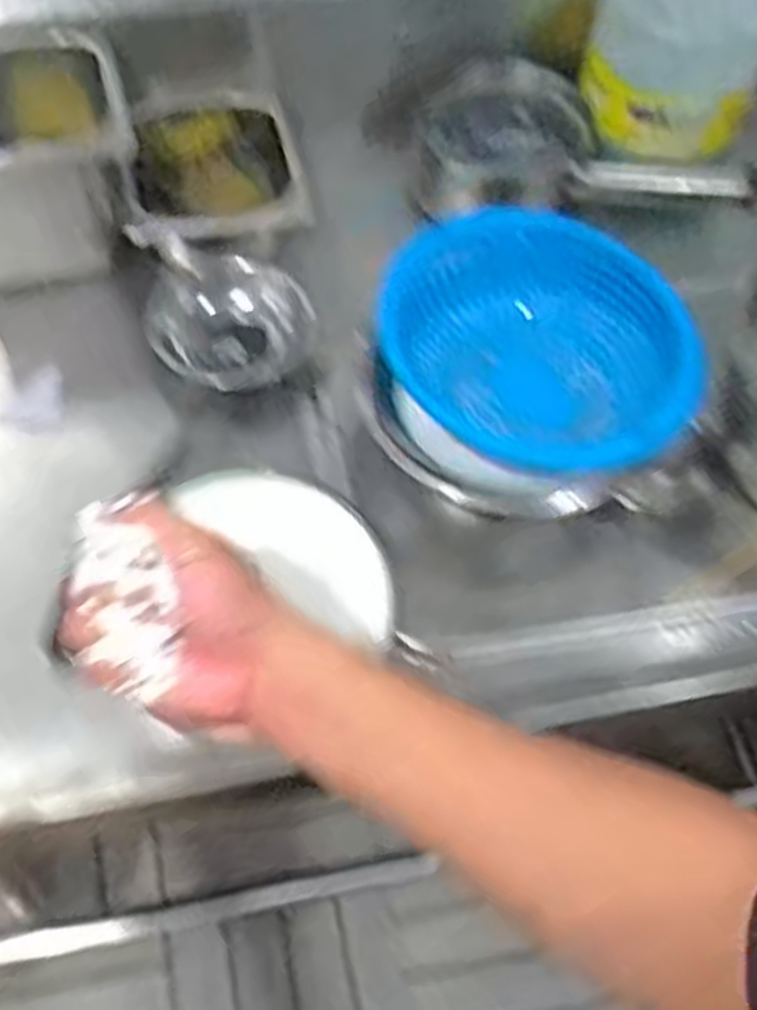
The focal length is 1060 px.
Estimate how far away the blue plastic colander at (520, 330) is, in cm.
78.2
